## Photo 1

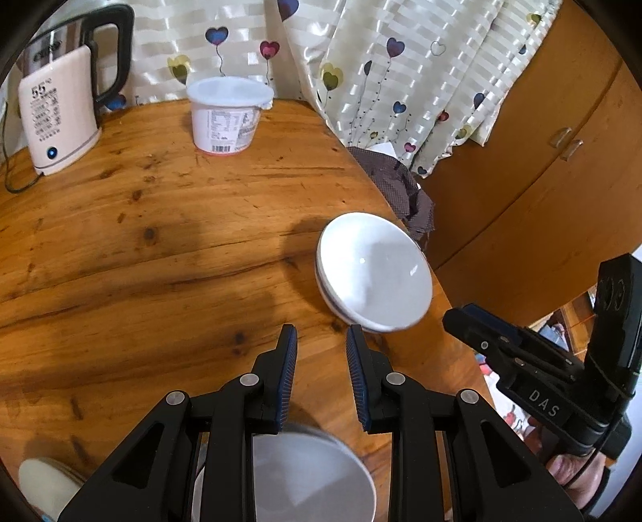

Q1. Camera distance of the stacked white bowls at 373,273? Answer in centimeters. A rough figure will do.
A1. 24 cm

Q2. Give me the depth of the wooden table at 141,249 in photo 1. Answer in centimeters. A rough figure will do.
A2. 20 cm

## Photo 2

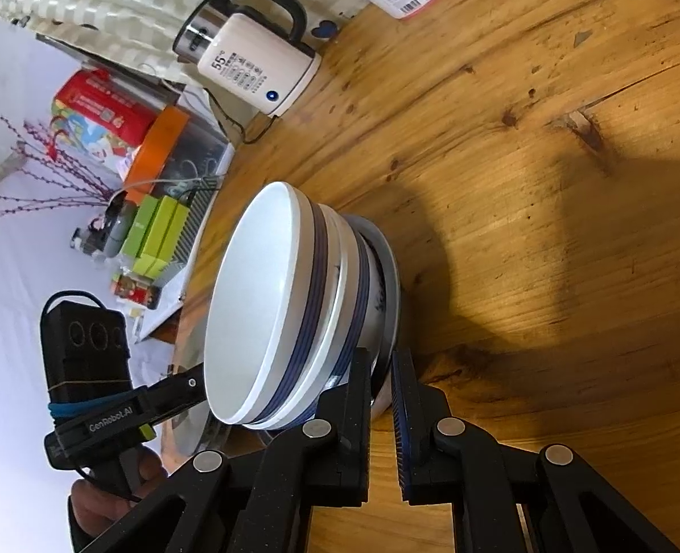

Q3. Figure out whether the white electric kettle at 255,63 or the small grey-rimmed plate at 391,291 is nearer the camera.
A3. The small grey-rimmed plate

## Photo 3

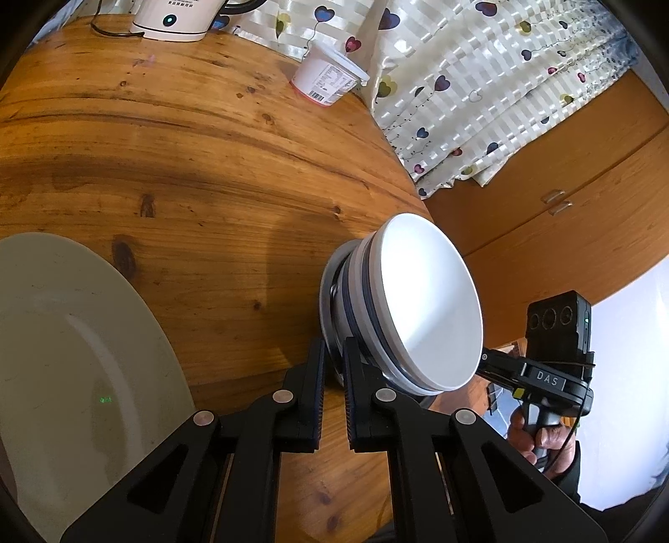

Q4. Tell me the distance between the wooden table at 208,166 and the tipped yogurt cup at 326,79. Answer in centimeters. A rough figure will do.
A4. 28 cm

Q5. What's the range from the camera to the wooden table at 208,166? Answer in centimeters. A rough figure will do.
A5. 17 cm

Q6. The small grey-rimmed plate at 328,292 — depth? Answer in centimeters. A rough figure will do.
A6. 14 cm

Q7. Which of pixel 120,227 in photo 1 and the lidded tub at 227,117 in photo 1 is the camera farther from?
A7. The lidded tub at 227,117 in photo 1

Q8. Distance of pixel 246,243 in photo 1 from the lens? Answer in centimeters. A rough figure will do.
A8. 24 cm

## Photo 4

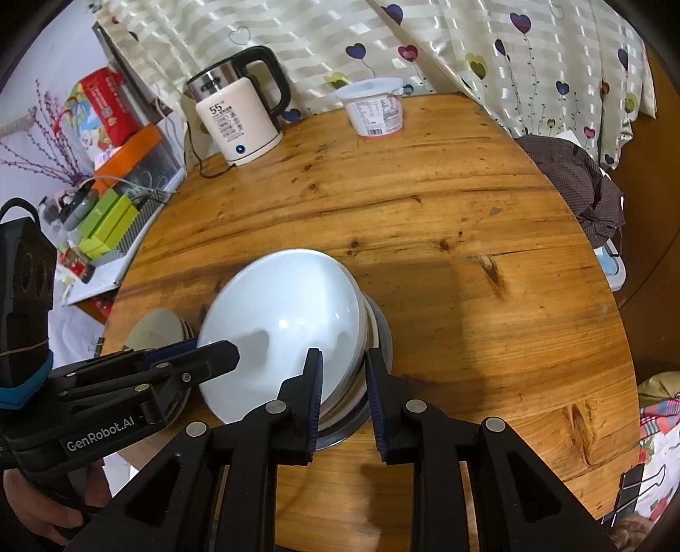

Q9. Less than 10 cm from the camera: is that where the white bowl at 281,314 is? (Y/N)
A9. N

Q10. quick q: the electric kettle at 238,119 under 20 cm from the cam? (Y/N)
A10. N

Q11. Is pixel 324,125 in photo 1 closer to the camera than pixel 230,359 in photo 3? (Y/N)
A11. N

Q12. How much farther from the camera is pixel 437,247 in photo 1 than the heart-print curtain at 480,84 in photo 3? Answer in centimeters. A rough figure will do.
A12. 39 cm

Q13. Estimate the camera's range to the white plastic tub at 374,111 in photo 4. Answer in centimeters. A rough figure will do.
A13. 34 cm

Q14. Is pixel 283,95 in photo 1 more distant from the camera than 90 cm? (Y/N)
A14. N

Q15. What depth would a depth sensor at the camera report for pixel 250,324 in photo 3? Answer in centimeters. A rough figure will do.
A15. 15 cm

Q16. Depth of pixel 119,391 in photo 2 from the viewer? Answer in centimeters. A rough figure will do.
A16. 23 cm

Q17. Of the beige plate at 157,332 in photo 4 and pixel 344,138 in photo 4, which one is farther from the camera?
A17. Pixel 344,138 in photo 4

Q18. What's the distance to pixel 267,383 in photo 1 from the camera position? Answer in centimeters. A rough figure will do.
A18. 8 cm

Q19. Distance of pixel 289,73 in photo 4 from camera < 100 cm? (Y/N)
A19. Y

